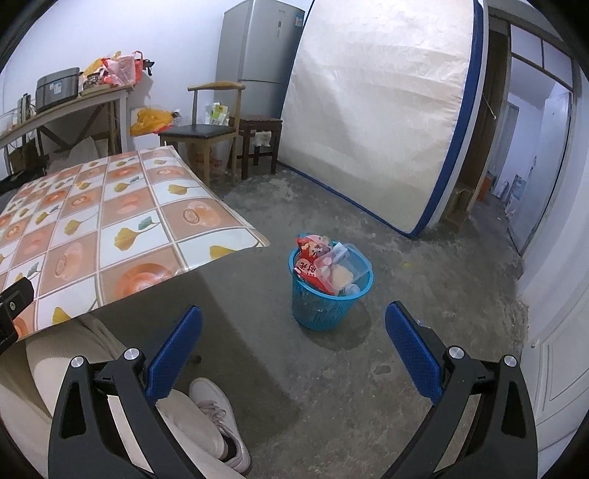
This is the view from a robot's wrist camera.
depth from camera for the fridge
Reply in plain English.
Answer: Maybe 1.46 metres.
